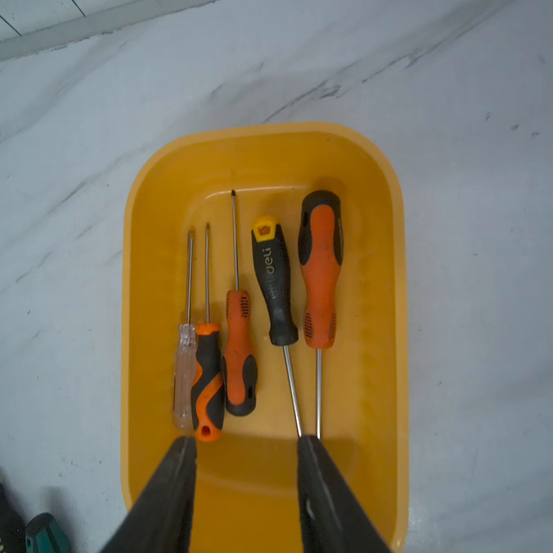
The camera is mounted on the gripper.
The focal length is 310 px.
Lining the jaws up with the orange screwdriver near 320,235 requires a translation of 2 in right and 1 in up.
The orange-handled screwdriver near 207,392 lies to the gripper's left.
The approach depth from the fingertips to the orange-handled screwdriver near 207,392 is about 4 in.
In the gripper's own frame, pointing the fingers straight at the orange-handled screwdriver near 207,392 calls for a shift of 1 in left and 3 in down.
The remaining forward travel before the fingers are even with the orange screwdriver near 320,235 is 5 in.
